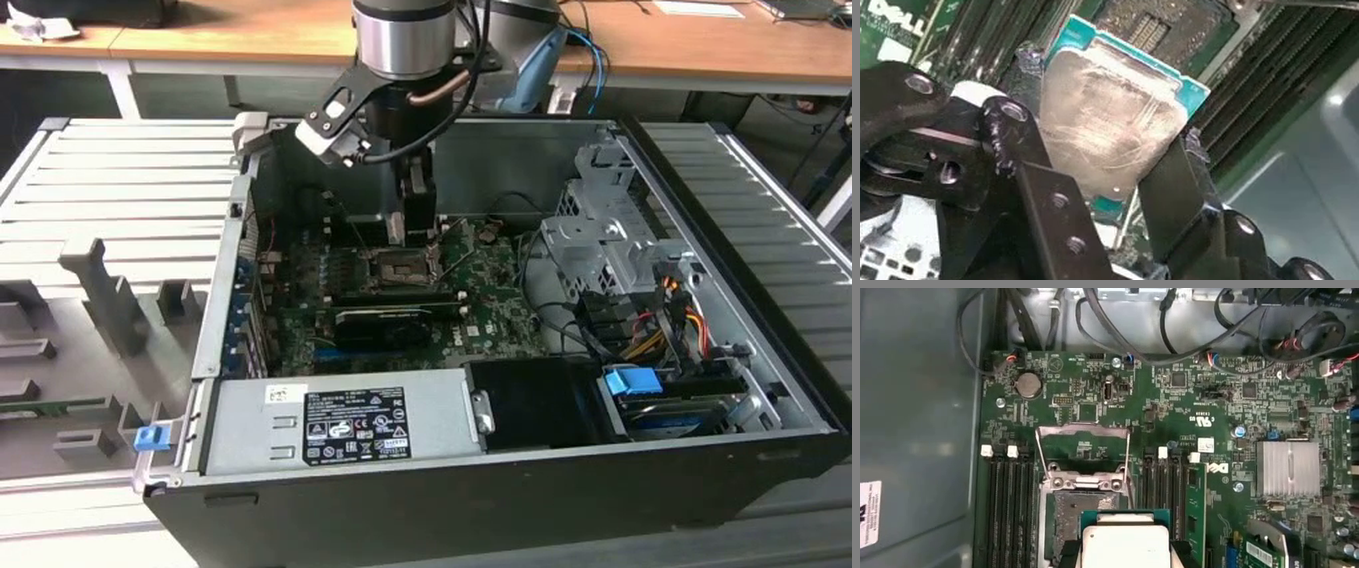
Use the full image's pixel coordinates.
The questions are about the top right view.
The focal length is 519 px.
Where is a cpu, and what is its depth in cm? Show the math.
Pixel: (1116, 120)
Edges: (1044, 67), (1160, 156)
Apparent size = √((1160 − 1044)² + (156 − 67)²) = 146 px
Real size ≈ 4.3 cm
Depth = focal length × real size / apparent size = 519 × 4.3 / 146 = 15.3 cm
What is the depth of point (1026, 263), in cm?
7.8
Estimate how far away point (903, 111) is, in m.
0.095
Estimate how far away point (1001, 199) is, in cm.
9.3
